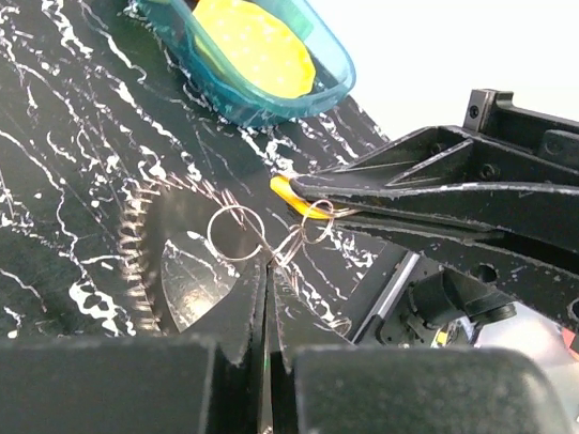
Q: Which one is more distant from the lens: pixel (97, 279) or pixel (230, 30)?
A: Pixel (230, 30) is farther.
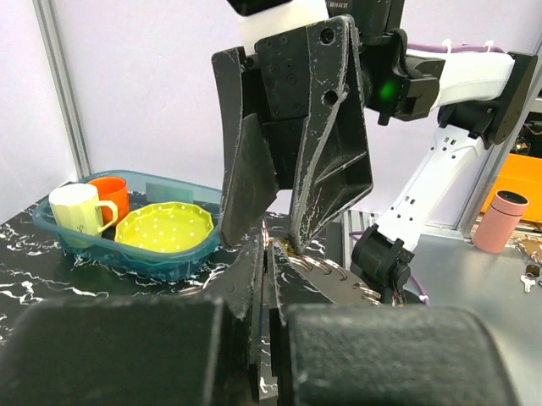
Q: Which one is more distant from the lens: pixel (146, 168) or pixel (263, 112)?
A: Pixel (146, 168) is farther.
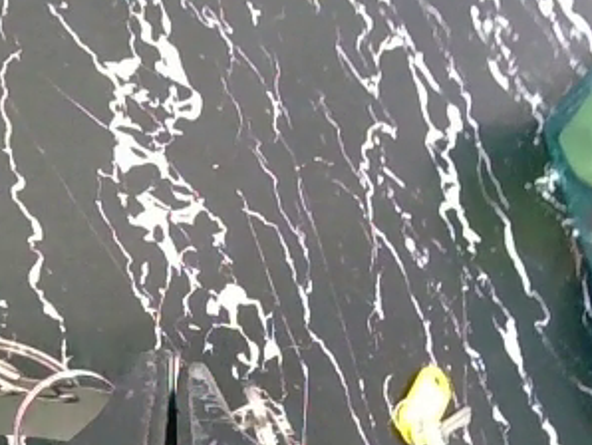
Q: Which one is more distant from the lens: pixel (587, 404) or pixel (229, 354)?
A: Pixel (587, 404) is farther.
